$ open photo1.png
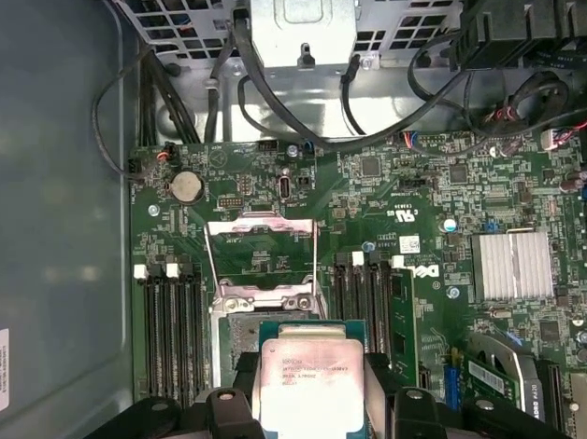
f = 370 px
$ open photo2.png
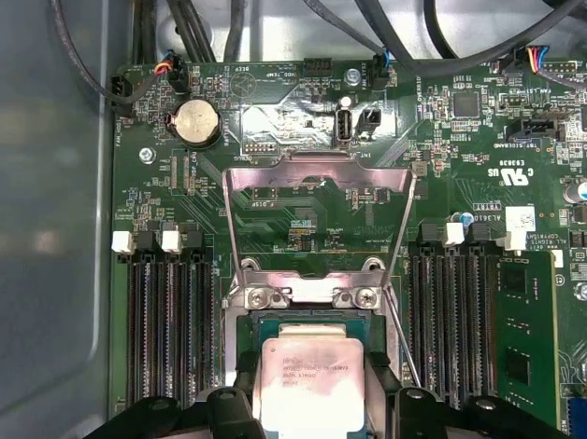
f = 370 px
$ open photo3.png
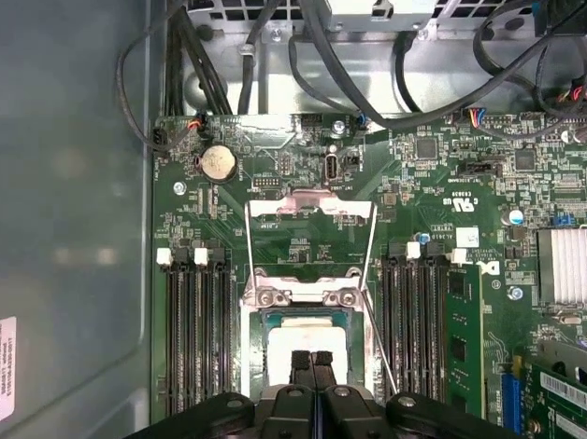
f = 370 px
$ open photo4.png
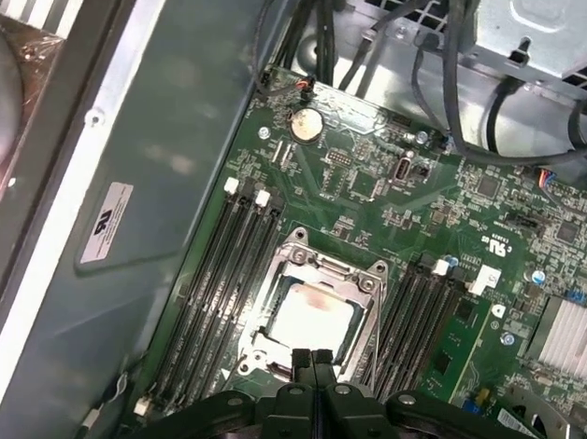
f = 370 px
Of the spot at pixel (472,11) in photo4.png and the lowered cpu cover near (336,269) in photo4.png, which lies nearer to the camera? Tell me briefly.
Closer: the spot at pixel (472,11) in photo4.png
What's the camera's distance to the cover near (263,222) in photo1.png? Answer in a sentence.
It's about 24.4 cm away.
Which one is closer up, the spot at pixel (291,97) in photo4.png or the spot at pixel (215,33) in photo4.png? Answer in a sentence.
The spot at pixel (215,33) in photo4.png sits closer.
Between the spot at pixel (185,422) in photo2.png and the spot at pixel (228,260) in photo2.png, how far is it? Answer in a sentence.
I get 7.5 cm.
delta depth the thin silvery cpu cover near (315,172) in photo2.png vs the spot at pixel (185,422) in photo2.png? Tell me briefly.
About 6.5 cm.
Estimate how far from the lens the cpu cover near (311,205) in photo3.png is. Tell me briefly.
Somewhere near 21.7 cm.
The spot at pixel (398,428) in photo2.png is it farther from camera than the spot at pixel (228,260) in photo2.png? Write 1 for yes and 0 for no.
0
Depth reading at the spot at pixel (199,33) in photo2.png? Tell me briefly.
Approximately 18.5 cm.
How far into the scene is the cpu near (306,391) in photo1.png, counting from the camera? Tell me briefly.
Somewhere near 15.2 cm.
